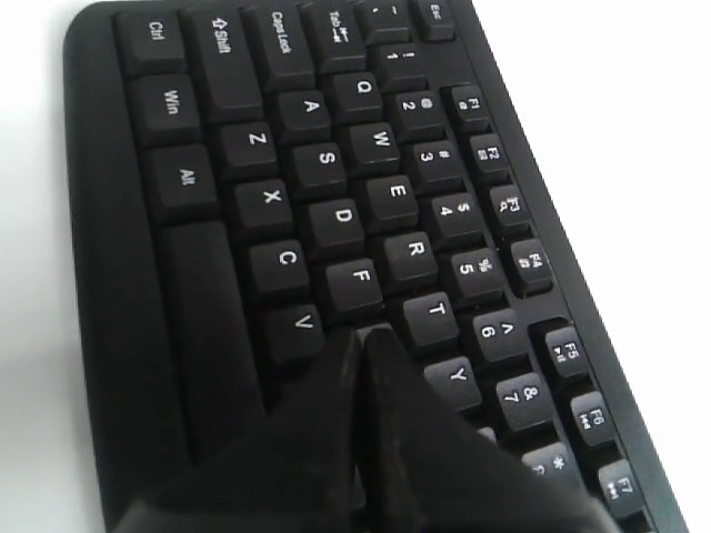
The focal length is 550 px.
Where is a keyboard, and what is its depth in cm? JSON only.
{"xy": [323, 167], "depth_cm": 16.3}
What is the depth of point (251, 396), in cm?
13.7
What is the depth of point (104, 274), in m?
0.14
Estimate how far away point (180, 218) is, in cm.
15.0
